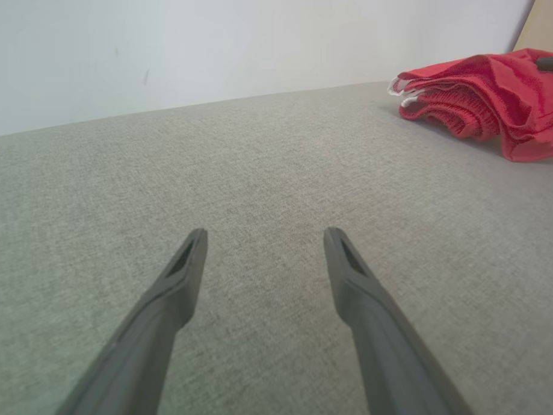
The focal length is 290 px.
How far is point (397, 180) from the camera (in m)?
0.202
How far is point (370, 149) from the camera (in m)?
0.236
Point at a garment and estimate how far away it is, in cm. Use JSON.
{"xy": [485, 94], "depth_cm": 23.8}
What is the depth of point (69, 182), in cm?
16.7
